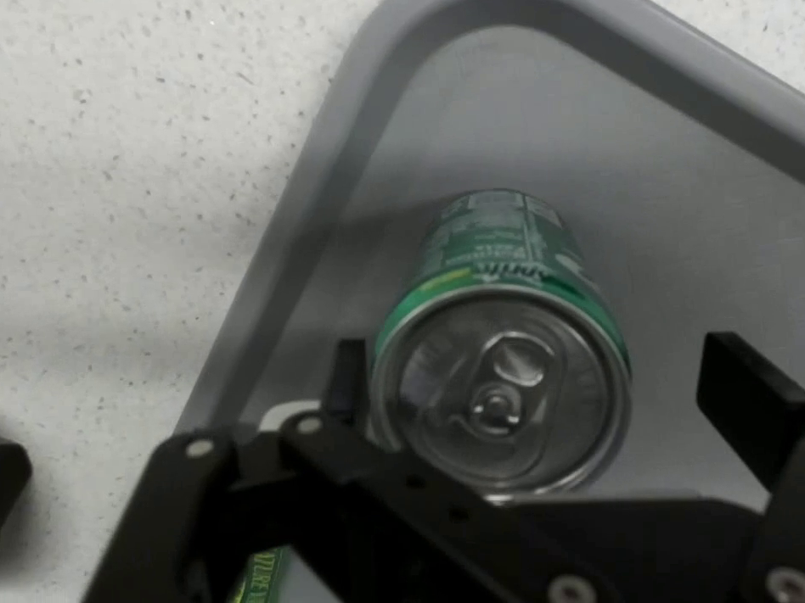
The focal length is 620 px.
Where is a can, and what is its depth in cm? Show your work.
Location: (500, 368)
Edge pixels: (403, 295), (629, 405)
Size in pixels = sqrt((629 - 403)^2 + (405 - 295)^2) = 251 px
Physical size: about 5.2 cm
Distance = focal length * physical size / size in pixels = 620 * 5.2 / 251 = 12.8 cm
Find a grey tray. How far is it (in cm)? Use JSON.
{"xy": [749, 214], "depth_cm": 21.1}
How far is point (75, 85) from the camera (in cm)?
22.3
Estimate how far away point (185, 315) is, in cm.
25.2
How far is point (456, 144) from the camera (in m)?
0.21
